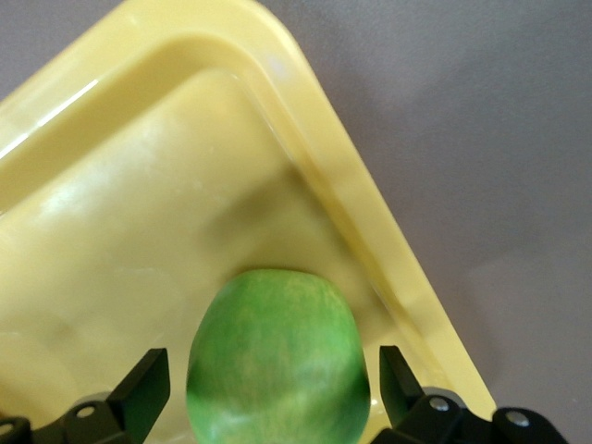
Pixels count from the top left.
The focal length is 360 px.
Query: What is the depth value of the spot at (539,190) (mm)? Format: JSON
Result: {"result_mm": 162}
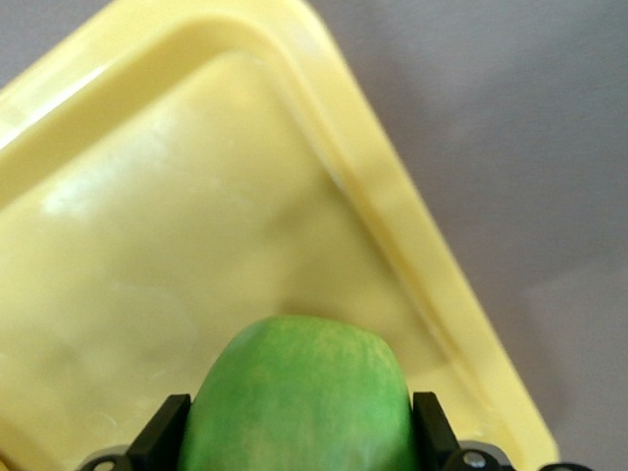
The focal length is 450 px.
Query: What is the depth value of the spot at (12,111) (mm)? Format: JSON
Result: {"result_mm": 136}
